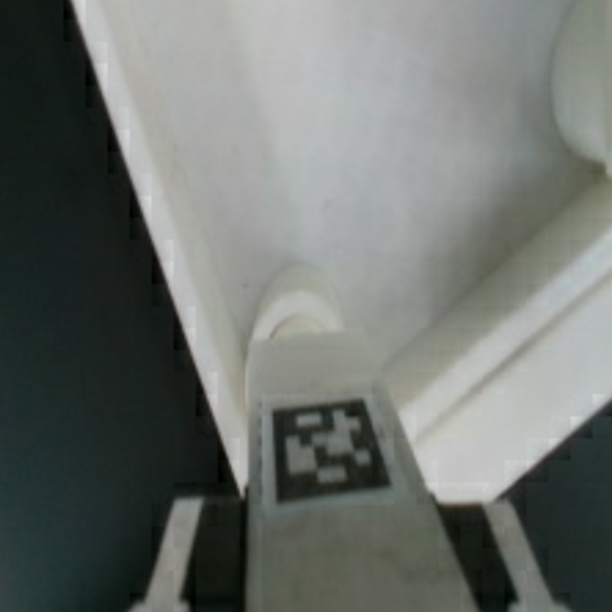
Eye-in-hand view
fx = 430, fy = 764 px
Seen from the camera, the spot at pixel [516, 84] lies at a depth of 5.8 inches.
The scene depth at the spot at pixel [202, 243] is 5.9 inches.
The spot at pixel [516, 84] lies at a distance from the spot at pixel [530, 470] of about 3.2 inches.
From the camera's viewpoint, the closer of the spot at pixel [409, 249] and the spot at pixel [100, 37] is the spot at pixel [100, 37].
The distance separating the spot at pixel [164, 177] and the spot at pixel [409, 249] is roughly 3.3 inches.
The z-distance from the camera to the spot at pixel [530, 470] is 6.6 inches.
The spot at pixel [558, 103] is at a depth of 5.7 inches.
